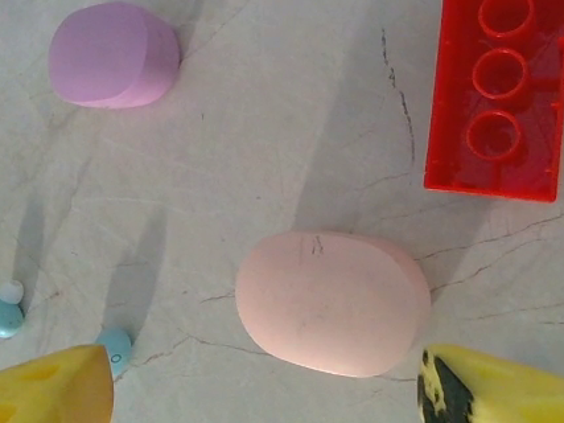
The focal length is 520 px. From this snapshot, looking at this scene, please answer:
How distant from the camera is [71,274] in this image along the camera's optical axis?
0.804 feet

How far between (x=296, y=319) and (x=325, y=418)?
44mm

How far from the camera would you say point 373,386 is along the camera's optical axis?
0.175 m

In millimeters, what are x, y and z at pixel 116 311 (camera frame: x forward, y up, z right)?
(231, -44, -74)

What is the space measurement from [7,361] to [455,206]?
23.9cm

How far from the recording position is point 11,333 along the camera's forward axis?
256 millimetres

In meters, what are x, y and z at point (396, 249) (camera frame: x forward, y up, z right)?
(0.161, -0.011, 0.035)

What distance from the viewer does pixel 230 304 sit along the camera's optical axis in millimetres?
202

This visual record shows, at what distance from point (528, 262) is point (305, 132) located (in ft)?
0.269

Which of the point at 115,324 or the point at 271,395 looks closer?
the point at 271,395

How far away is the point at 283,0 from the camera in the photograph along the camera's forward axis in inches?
7.43

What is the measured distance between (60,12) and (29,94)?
0.046 meters

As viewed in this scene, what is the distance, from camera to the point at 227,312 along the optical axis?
7.95 inches

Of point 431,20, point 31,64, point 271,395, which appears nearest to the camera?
point 431,20

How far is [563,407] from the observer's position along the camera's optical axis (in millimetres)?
74

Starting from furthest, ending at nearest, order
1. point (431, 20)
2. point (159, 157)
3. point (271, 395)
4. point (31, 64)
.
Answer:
point (31, 64), point (159, 157), point (271, 395), point (431, 20)

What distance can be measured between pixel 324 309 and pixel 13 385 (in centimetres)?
9.8

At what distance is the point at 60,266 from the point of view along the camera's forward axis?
0.249 meters

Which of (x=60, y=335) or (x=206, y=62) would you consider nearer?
(x=206, y=62)

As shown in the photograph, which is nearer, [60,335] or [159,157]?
[159,157]

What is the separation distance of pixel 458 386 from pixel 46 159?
0.233 m

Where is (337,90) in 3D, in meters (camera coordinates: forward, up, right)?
(0.179, 0.042, 0.019)

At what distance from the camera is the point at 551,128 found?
0.133m
